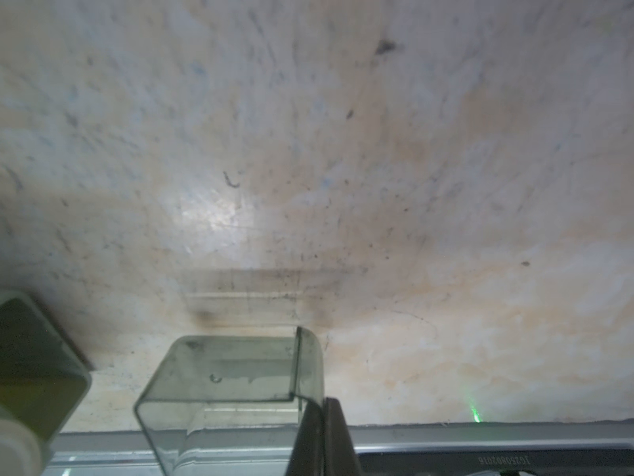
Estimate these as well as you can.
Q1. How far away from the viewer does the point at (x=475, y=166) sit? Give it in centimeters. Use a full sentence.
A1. The distance from the camera to the point at (x=475, y=166) is 7.5 centimeters.

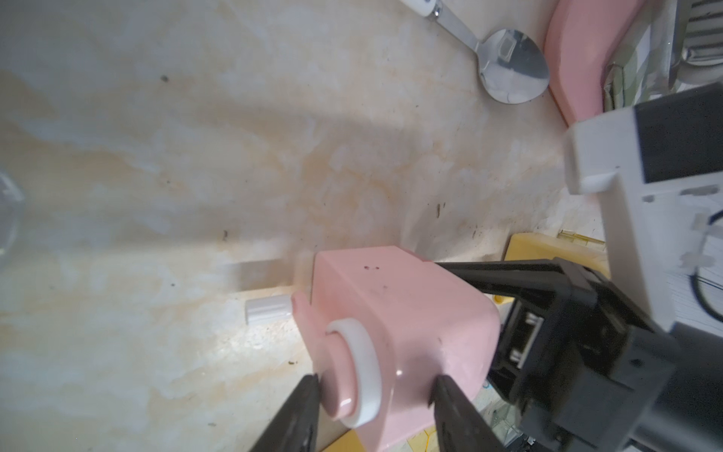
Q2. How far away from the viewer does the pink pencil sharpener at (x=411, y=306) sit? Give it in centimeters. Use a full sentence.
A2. The distance from the camera to the pink pencil sharpener at (x=411, y=306) is 10.1 centimeters.

